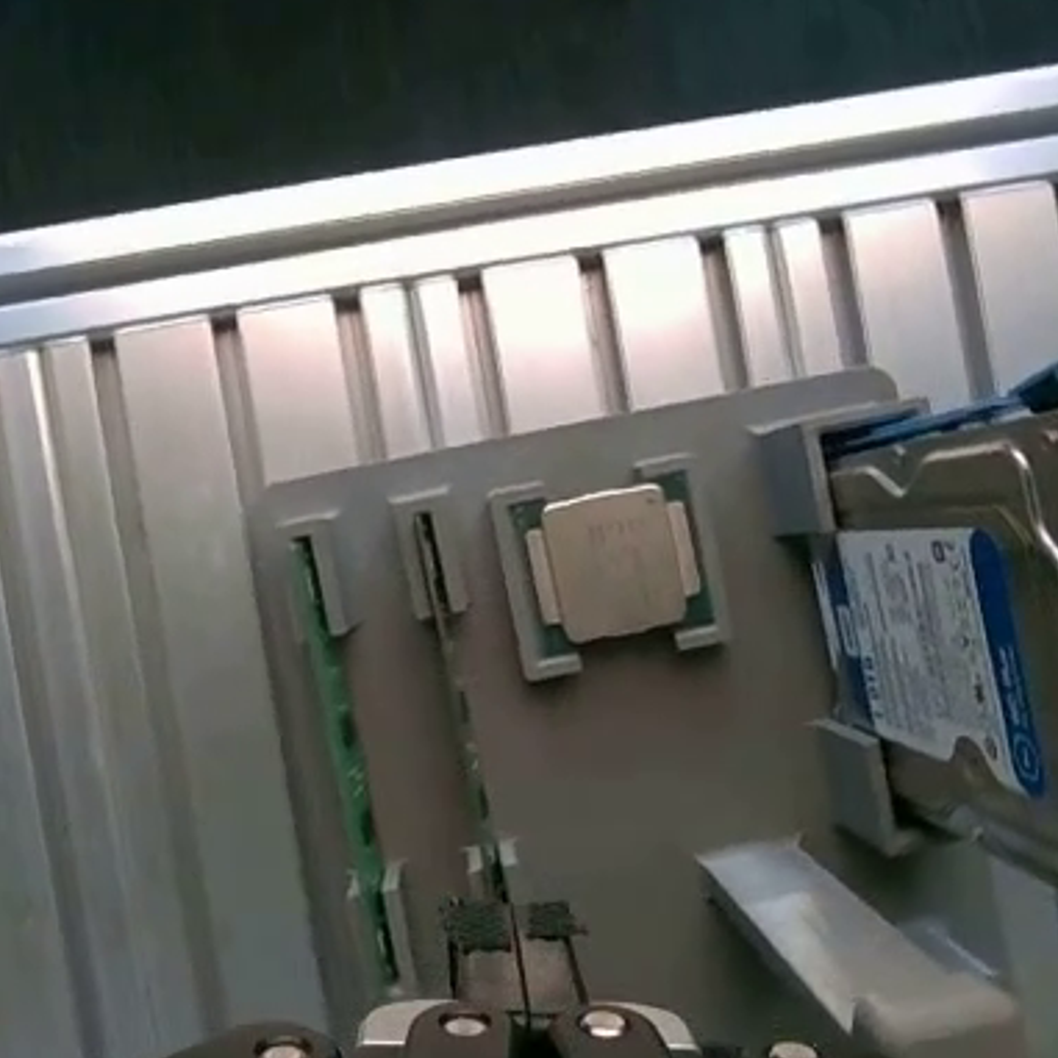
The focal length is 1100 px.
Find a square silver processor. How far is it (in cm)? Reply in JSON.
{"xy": [609, 567], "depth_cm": 33.0}
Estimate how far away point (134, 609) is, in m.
0.348
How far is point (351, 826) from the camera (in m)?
0.316
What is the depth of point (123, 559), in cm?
34.8
